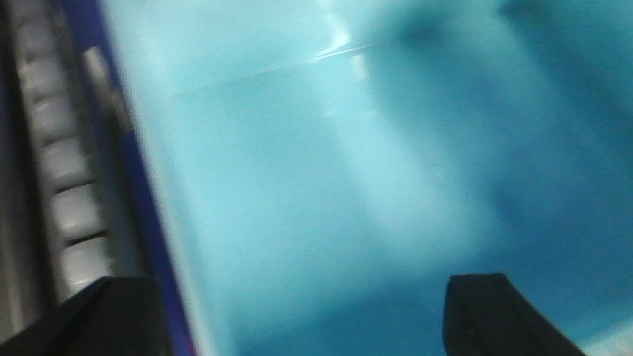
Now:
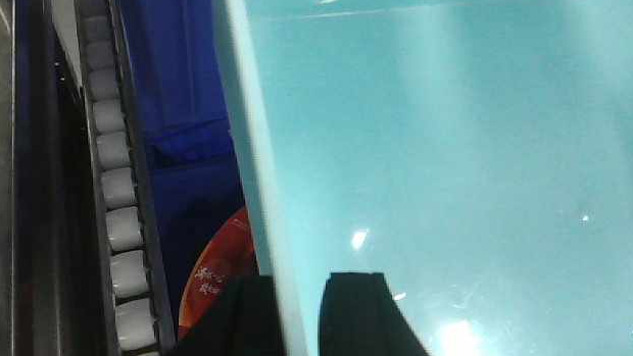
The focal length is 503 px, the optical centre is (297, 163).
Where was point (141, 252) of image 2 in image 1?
[99, 239]
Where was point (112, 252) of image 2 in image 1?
[64, 243]
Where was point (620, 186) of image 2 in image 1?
out of view
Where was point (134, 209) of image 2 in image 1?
[86, 187]
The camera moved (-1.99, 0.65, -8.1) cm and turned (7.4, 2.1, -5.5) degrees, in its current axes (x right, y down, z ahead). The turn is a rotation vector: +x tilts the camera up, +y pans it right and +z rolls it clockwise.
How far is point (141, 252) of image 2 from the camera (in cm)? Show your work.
Match in image 1: (99, 239)
Lens distortion: small
Corrected for the turn = (99, 239) rotated by (-7.4, -2.1, 5.5) degrees = (62, 287)
Disparity in x = 62 - 141 = -79 px
Pixels from centre = 62 - 297 = -235 px
Depth = (focal length · move right - pixels from centre · move ahead) / disparity = (503 · (-1.99) - (-235) · (-8.1)) / (-79) = (-1000.97 - 1903.5) / (-79) = -2904.47 / (-79) = 36.8 cm
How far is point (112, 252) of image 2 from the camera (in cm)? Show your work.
Match in image 1: (64, 243)
Lens distortion: small
Corrected for the turn = (64, 243) rotated by (-7.4, -2.1, 5.5) degrees = (24, 288)
Disparity in x = 24 - 112 = -88 px
Pixels from centre = 24 - 297 = -273 px
Depth = (focal length · move right - pixels from centre · move ahead) / disparity = (503 · (-1.99) - (-273) · (-8.1)) / (-88) = (-1000.97 - 2211.3) / (-88) = -3212.27 / (-88) = 36.5 cm
